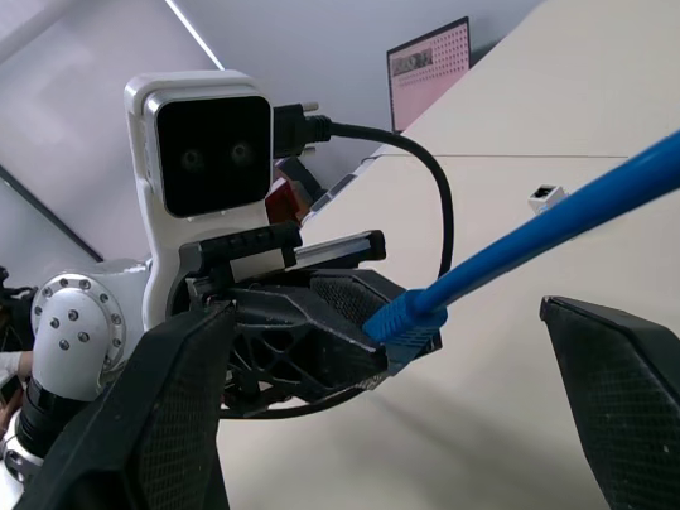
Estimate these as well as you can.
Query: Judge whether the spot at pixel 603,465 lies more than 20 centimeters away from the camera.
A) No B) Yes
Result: A
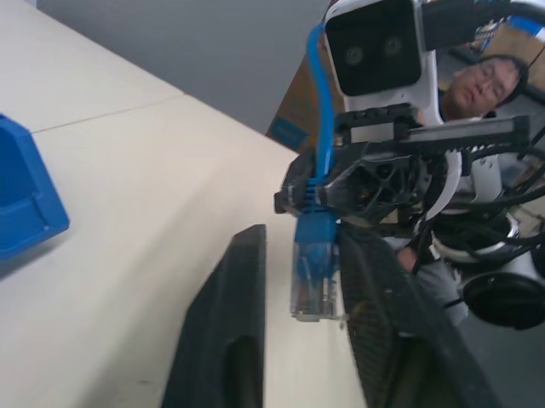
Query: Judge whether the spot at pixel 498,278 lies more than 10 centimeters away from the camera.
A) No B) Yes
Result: B
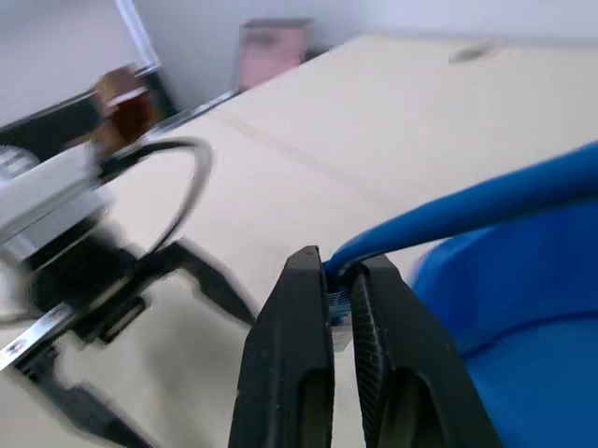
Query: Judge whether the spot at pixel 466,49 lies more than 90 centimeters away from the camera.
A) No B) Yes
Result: A
